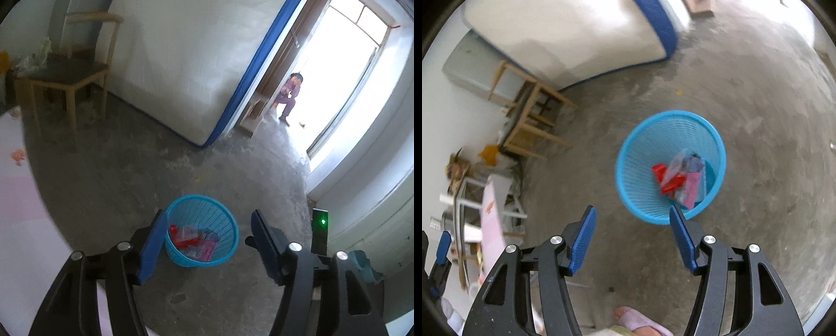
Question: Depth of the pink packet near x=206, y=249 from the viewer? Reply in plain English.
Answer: 532 mm, roughly.

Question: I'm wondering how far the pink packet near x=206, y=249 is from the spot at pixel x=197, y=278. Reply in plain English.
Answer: They're about 171 mm apart.

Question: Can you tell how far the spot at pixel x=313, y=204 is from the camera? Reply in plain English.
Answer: The camera is 1254 mm from the spot at pixel x=313, y=204.

